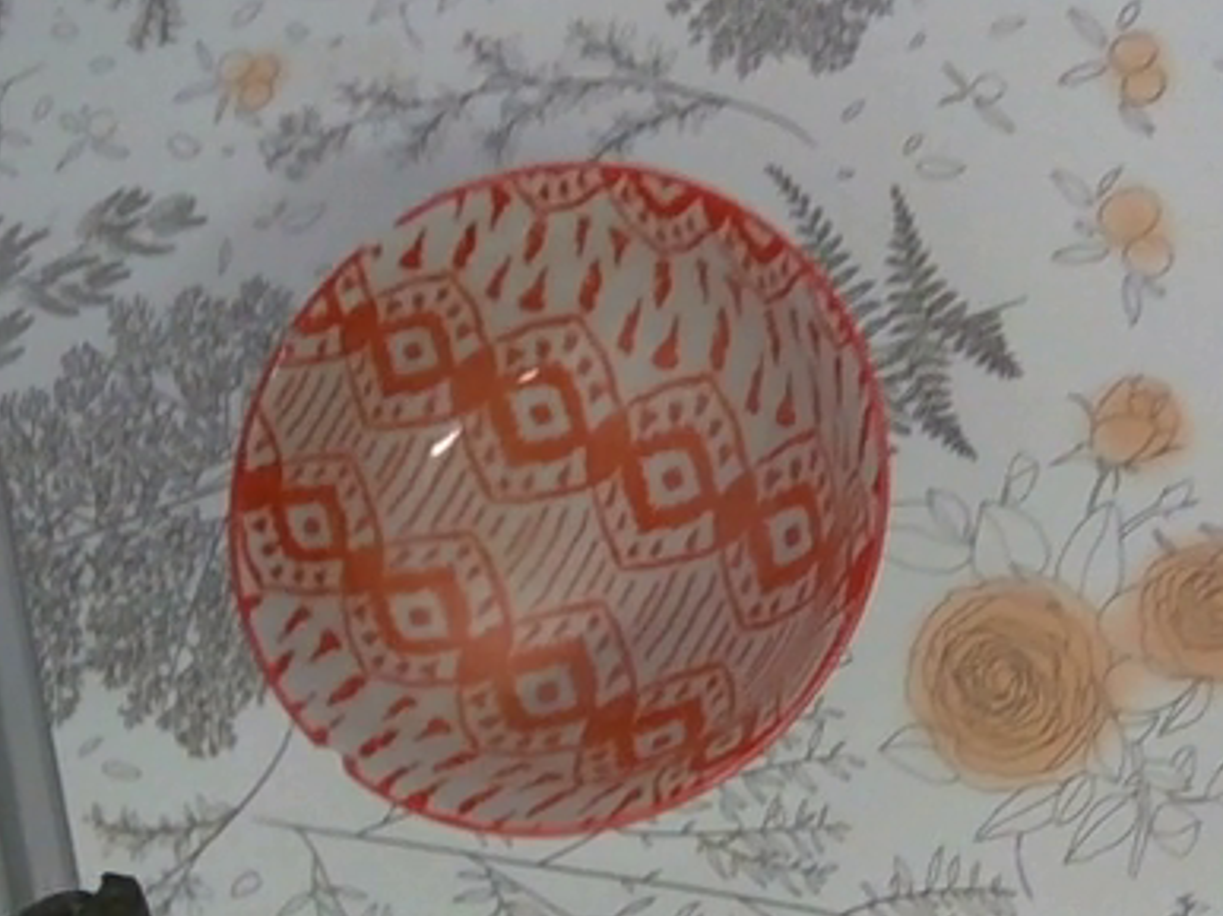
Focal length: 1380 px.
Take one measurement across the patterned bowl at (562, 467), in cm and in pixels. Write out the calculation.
Real span ≈ 11.7 cm
Edges: (557, 166), (557, 832)
Apparent span = 832 - 166 = 666 px
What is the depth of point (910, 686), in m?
0.274
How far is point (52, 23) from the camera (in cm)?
34.2
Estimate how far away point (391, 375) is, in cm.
26.9
